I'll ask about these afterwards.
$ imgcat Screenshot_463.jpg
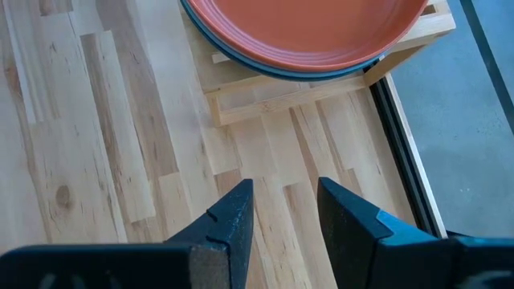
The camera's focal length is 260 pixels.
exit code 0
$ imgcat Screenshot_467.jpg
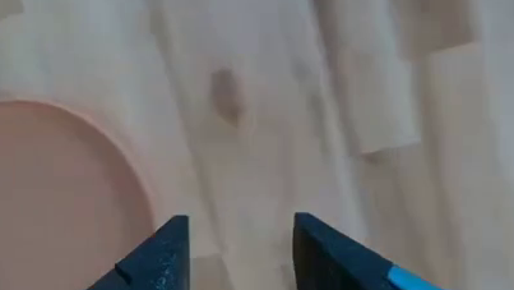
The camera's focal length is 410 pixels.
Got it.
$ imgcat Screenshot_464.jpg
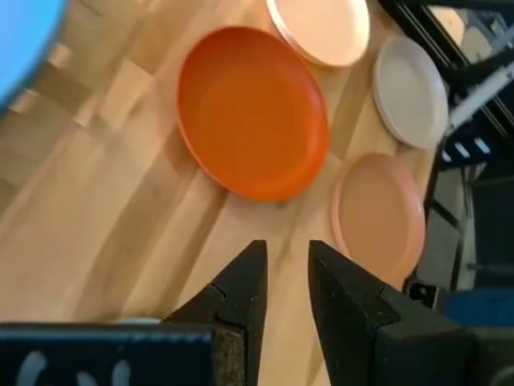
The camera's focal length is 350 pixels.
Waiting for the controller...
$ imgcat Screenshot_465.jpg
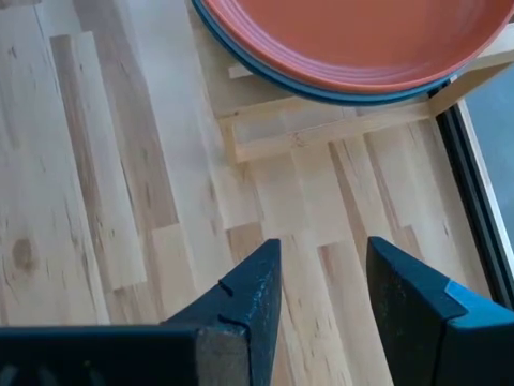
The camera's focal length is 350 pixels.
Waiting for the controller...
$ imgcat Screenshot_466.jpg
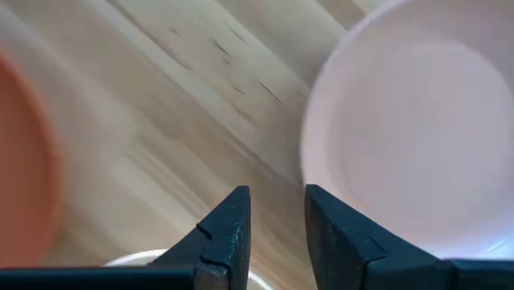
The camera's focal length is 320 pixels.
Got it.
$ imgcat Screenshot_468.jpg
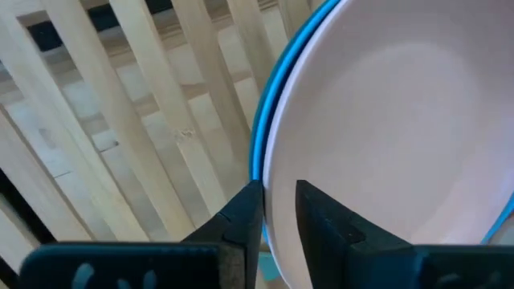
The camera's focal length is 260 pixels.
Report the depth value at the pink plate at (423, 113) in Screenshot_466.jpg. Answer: 23.1 centimetres
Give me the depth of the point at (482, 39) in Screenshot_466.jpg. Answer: 22.5 centimetres
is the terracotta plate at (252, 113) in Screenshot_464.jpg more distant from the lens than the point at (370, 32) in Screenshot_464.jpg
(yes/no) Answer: no
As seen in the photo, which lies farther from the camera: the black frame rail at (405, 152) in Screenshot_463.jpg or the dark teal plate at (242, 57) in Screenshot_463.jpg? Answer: the black frame rail
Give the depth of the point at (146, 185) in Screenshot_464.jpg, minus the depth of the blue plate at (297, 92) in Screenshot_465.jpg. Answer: 15.4 centimetres
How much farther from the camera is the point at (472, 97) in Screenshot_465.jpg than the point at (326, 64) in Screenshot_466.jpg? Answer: 110.6 centimetres
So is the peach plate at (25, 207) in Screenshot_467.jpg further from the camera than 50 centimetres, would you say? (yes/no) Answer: no
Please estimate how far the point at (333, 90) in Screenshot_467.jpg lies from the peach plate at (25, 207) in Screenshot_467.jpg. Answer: 22.5 centimetres
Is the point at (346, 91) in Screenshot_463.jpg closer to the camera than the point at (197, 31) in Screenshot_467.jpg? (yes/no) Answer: no
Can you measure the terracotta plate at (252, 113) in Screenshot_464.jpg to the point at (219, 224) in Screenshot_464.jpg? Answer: 13.7 centimetres
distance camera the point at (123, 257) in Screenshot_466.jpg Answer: 22.3 centimetres
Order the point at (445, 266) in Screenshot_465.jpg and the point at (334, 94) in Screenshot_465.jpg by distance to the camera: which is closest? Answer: the point at (334, 94) in Screenshot_465.jpg
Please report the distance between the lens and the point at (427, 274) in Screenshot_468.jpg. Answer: 3.7 centimetres
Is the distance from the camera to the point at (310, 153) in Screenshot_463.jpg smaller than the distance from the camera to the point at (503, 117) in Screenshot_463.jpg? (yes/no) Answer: yes
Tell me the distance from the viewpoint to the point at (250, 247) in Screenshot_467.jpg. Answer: 27.2 centimetres
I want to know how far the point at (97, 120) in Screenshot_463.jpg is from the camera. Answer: 36.2 centimetres
